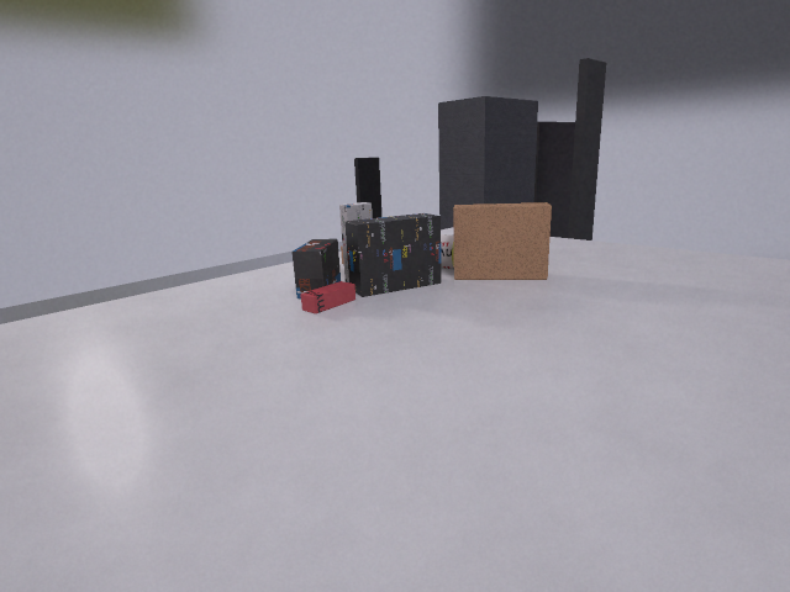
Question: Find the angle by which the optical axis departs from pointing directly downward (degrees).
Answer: 73

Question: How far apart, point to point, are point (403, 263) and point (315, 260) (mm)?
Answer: 96

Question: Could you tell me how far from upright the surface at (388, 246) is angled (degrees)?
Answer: 0

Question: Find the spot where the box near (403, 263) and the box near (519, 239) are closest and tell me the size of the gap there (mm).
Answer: 21

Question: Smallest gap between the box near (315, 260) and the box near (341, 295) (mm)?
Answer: 11

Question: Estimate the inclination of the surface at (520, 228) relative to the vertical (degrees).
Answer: 0

